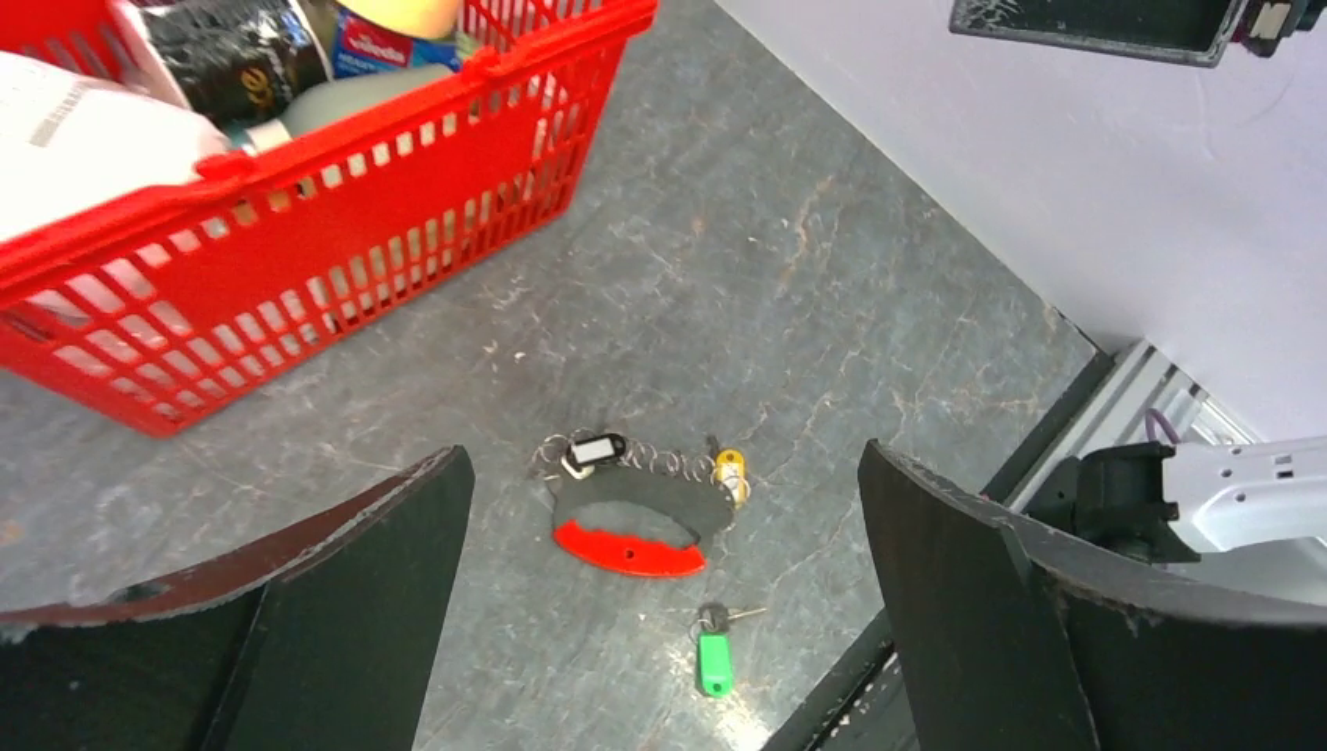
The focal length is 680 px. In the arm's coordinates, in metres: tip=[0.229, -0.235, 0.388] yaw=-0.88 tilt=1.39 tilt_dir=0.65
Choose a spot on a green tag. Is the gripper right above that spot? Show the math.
Green tag: pixel (711, 648)
Spot straight below the gripper: (559, 659)
Gap right in the picture ≈ 0.109 m
Gap up in the picture ≈ 0.010 m
Picture right, in the arm's axes = (cos(yaw), sin(yaw)) = (cos(-0.88), sin(-0.88)) = (0.637, -0.771)
Picture up, in the arm's axes = (-sin(yaw), cos(yaw)) = (0.771, 0.637)
Move = gap right * picture right + gap up * picture up = 0.109 * (0.637, -0.771) + 0.010 * (0.771, 0.637) = (0.077, -0.078) m
New position = tip + move = (0.229, -0.235) + (0.077, -0.078) = (0.306, -0.313) m
Distance to move = sqrt(0.077^2 + (-0.078)^2) = 0.110 m
Lined up (within 0.02 m)? 0.110 >= 0.02, so no
